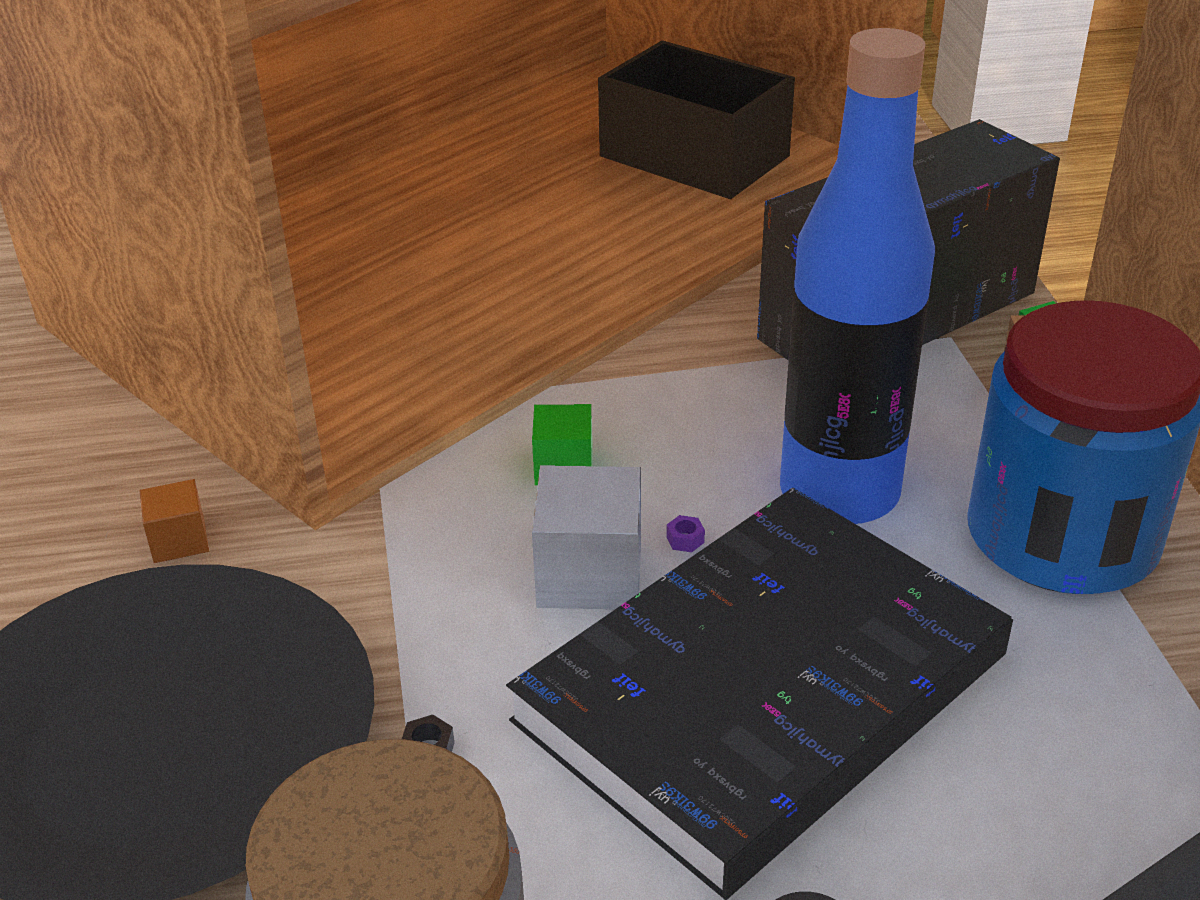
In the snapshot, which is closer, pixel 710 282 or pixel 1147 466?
pixel 1147 466

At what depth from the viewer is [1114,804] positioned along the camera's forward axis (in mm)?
586

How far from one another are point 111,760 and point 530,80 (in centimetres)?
63.7

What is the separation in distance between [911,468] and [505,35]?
1.566ft

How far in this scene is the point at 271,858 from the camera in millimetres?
399

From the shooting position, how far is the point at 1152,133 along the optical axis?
1.253 metres

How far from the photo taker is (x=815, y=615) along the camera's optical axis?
2.101 ft

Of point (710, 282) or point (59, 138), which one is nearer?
point (59, 138)

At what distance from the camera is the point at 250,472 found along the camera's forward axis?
750mm

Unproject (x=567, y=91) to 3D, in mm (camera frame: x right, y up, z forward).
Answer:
(-24, 261, 1086)

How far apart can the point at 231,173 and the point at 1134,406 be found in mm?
384

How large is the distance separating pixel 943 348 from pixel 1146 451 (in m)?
0.224

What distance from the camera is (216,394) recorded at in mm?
735

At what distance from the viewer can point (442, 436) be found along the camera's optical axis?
76.5 centimetres

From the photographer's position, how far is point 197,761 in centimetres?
60.8

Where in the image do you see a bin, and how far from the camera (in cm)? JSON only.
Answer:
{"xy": [693, 129], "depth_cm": 94.4}

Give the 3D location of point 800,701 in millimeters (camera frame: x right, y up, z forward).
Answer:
(81, -102, 602)

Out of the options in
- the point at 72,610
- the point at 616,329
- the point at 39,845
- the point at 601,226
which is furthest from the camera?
the point at 601,226
